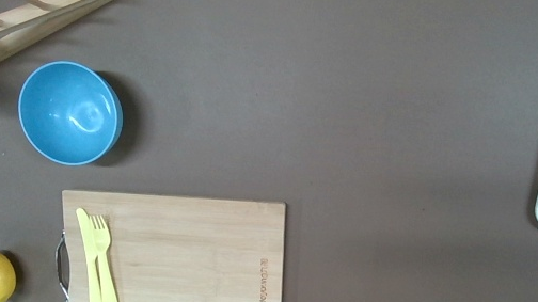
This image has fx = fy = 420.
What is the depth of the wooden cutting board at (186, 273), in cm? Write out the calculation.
Actual size ≈ 32.4 cm
Edges: (69, 266), (280, 279)
Size in the image = sqrt((280 - 69)^2 + (279 - 266)^2) = 211 px
Distance = focal length * actual size / size in the image = 420 * 32.4 / 211 = 64.5 cm
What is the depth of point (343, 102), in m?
0.579
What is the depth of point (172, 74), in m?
0.581
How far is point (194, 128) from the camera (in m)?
0.593
